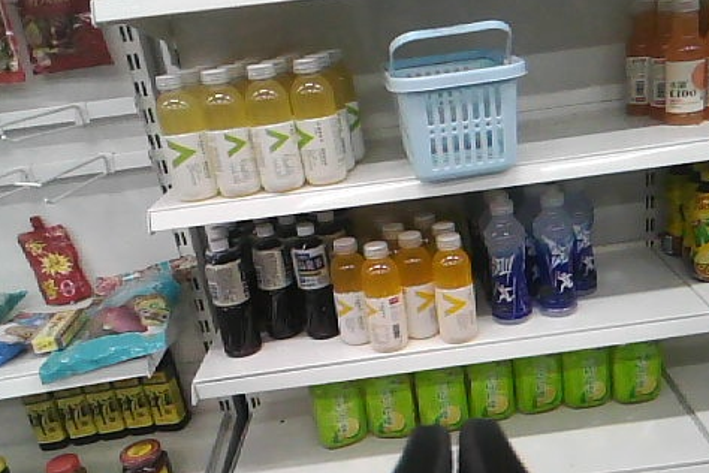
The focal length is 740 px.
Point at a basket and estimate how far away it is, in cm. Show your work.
Position in the image: (456, 107)
Edge pixels: (398, 111), (516, 92)
Span in pixels = √((516 - 398)² + (111 - 92)²) = 120 px
Physical span ≈ 17.0 cm
Distance = focal length × physical span / span in pixels = 740 × 17.0 / 120 = 104.8 cm
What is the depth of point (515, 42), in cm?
140.0
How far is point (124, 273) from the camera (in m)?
1.494
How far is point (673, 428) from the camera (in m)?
1.340
